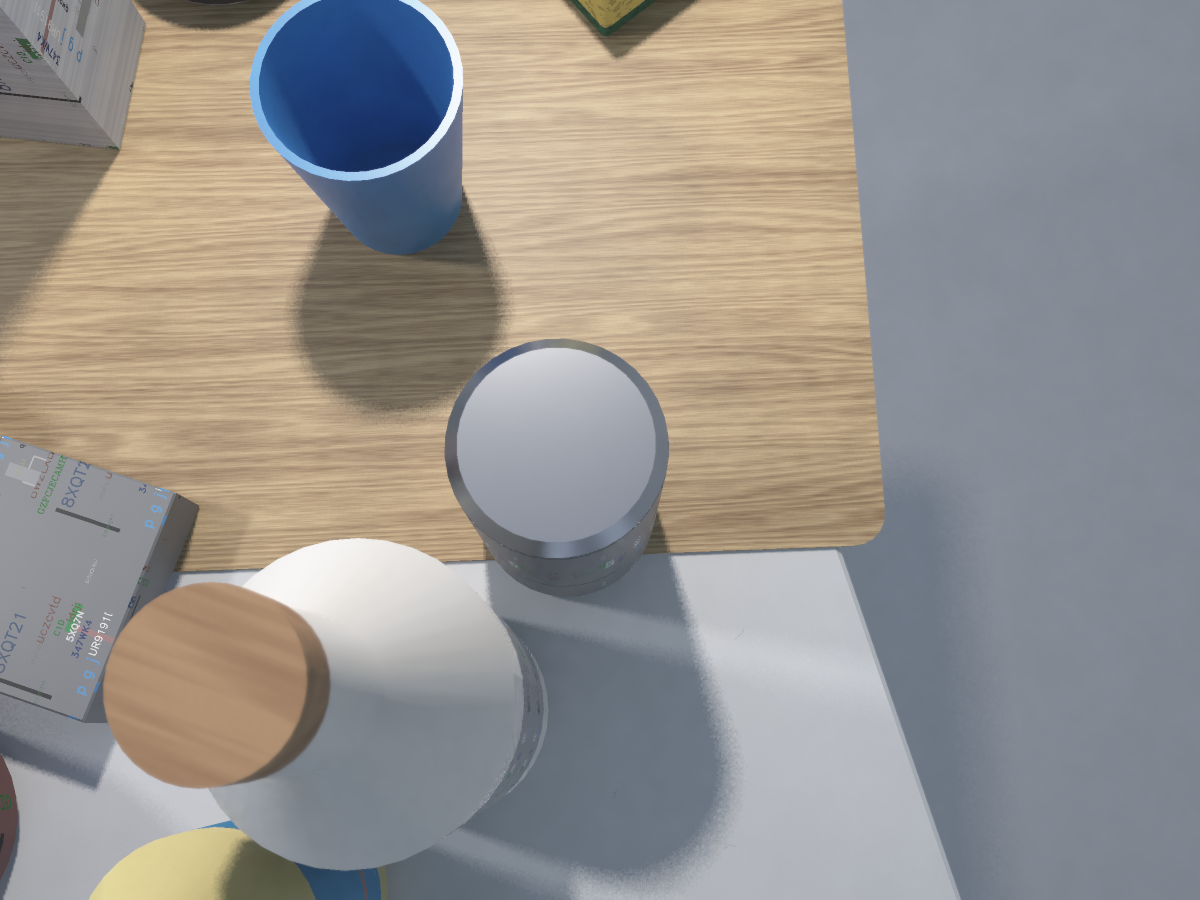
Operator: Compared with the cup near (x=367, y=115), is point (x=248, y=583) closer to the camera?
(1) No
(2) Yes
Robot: (2)
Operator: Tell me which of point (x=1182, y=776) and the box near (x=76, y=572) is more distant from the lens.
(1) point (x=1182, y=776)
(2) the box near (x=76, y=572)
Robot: (1)
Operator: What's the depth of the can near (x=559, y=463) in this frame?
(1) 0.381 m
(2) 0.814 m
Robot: (1)
